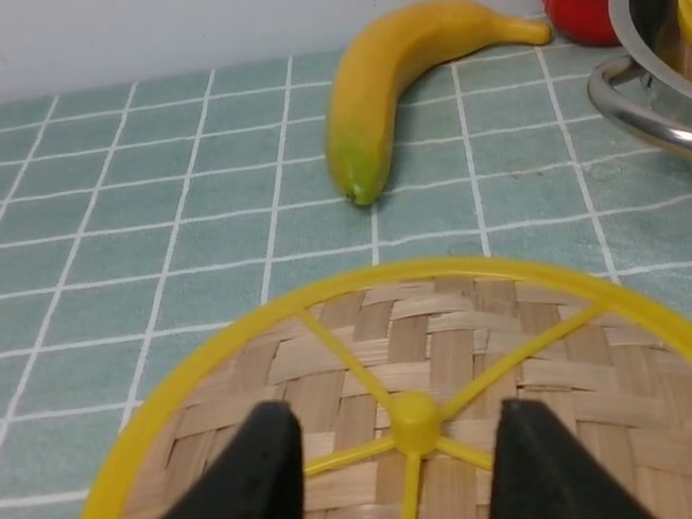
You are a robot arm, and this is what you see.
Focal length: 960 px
Seen from the camera, which is farther off, the spot at column 110, row 284 or the spot at column 387, row 30? The spot at column 387, row 30 lies farther out.
Report the point-to-point distance between the spot at column 588, row 13 and the spot at column 110, row 284. I need it in inches. Straight line: 11.0 inches.
What's the z-distance of the spot at column 334, row 489 from the camera, in inches? It's 10.6 inches away.
Estimate the camera's range to the spot at column 481, row 32. I need it in inches. Maybe 20.9 inches.
Which one is less deep in the scene, the spot at column 588, row 13 or the spot at column 470, row 416? Closer: the spot at column 470, row 416
How far off is the spot at column 116, row 80 from whoever took this picture, in inches? It's 23.4 inches away.
How long would a straight line from the spot at column 387, row 30 to the spot at column 334, row 489 be, in inches? Estimated: 11.8 inches.
